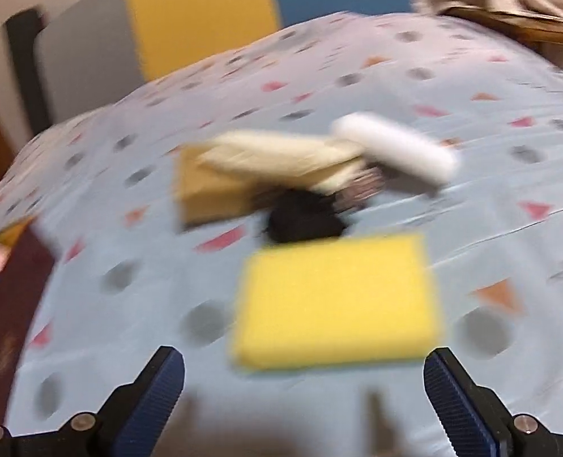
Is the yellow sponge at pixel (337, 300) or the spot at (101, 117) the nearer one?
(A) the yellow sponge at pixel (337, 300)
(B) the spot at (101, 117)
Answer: A
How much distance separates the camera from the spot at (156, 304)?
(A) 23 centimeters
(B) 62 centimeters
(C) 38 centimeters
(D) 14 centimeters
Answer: A
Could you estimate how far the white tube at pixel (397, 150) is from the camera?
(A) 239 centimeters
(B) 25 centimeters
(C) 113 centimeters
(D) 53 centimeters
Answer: B
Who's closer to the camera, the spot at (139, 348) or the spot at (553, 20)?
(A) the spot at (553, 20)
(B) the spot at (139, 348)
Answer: B
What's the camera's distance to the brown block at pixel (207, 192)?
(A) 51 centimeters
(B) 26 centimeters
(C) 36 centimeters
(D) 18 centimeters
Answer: B
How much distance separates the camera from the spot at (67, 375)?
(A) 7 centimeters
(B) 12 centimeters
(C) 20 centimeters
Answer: C
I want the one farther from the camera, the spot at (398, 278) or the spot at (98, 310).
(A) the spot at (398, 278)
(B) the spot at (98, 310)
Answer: B
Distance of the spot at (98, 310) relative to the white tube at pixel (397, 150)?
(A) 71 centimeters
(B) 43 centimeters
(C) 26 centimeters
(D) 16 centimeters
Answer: C
